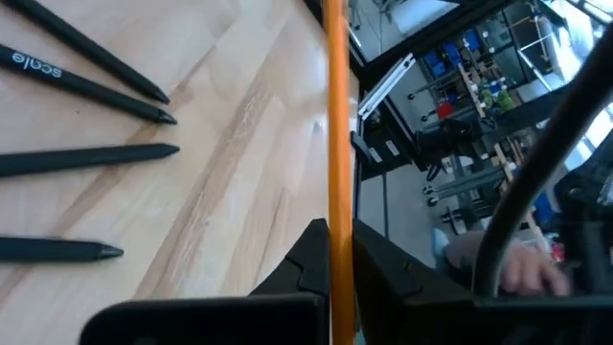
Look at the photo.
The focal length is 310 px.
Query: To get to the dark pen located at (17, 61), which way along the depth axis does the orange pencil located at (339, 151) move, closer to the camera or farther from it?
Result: farther
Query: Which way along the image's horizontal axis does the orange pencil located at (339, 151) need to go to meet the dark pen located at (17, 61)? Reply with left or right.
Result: left
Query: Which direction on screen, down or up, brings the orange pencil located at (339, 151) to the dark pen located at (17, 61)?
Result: up
